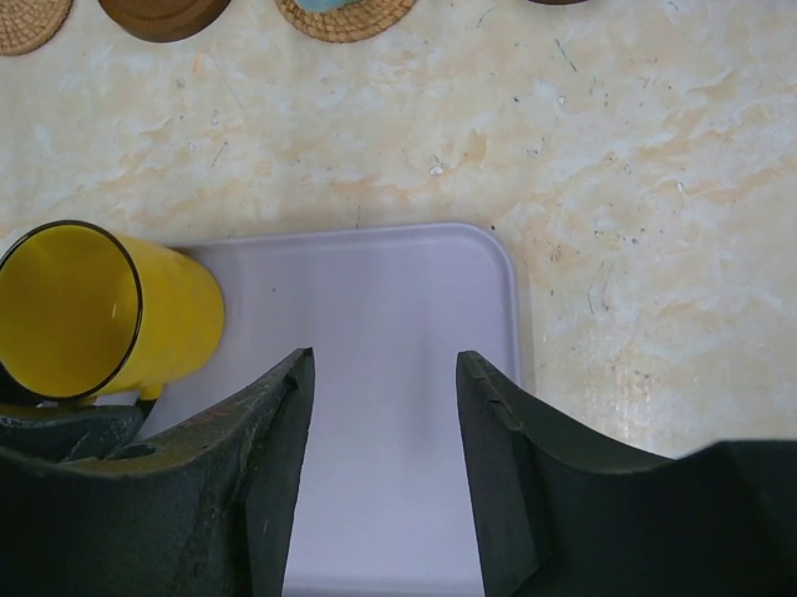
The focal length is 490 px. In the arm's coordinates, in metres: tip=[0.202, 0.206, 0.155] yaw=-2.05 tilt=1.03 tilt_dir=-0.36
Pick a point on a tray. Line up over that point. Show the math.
Tray: at (386, 301)
Spot straight below the gripper: (437, 371)
Error right in the image: about -0.031 m
Error up in the image: about 0.042 m
Image right, in the arm's axes = (cos(yaw), sin(yaw)) = (cos(-2.05), sin(-2.05)) = (-0.461, -0.887)
Image up, in the arm's axes = (-sin(yaw), cos(yaw)) = (0.887, -0.461)
Move = error right * image right + error up * image up = -0.031 * (-0.461, -0.887) + 0.042 * (0.887, -0.461) = (0.052, 0.008) m
Goal = tip + move = (0.202, 0.206) + (0.052, 0.008) = (0.254, 0.214) m
Distance to move = sqrt(0.052^2 + 0.008^2) = 0.053 m
Lined up before moving (within 0.02 m)? 0.053 >= 0.02, so no
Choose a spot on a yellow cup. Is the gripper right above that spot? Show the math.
Yellow cup: at (106, 314)
Spot straight below the gripper: (437, 371)
Error right in the image: about -0.208 m
Error up in the image: about 0.036 m
Image right, in the arm's axes = (cos(yaw), sin(yaw)) = (cos(-2.05), sin(-2.05)) = (-0.461, -0.887)
Image up, in the arm's axes = (-sin(yaw), cos(yaw)) = (0.887, -0.461)
Move = error right * image right + error up * image up = -0.208 * (-0.461, -0.887) + 0.036 * (0.887, -0.461) = (0.128, 0.168) m
Goal = tip + move = (0.202, 0.206) + (0.128, 0.168) = (0.330, 0.374) m
Distance to move = sqrt(0.128^2 + 0.168^2) = 0.211 m
Lined up (within 0.02 m)? 0.211 >= 0.02, so no
